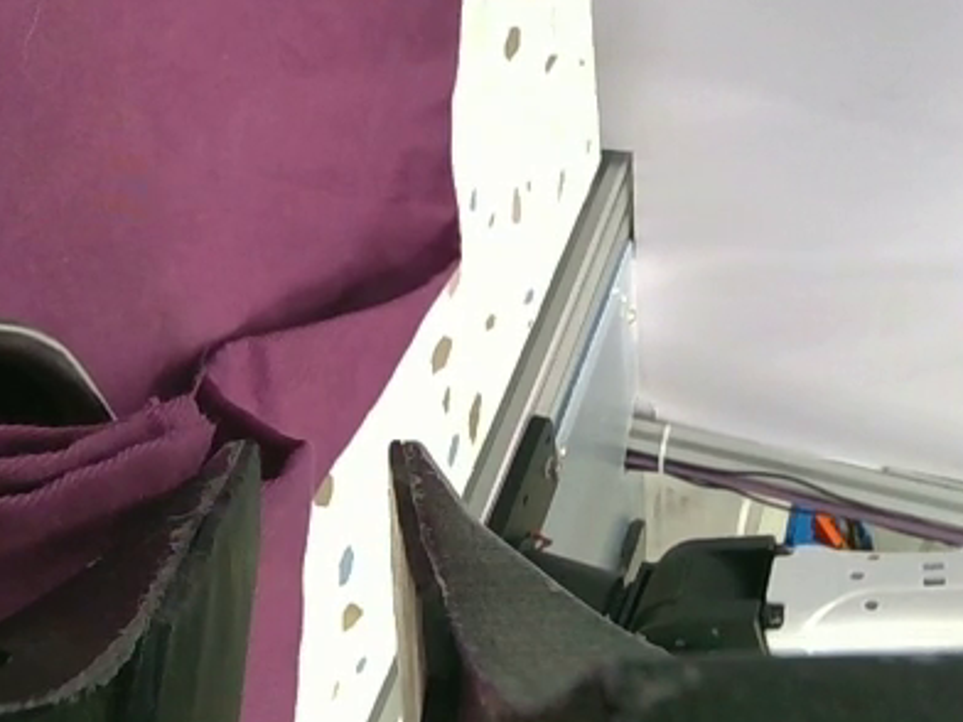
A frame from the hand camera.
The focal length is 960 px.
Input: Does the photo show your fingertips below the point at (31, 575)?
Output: No.
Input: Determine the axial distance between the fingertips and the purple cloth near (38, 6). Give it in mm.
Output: 74 millimetres along the approach axis.
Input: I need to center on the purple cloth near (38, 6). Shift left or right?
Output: Left, as far as I can tell.
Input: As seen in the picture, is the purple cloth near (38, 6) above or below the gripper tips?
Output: In the picture, the purple cloth near (38, 6) is above the gripper tips.
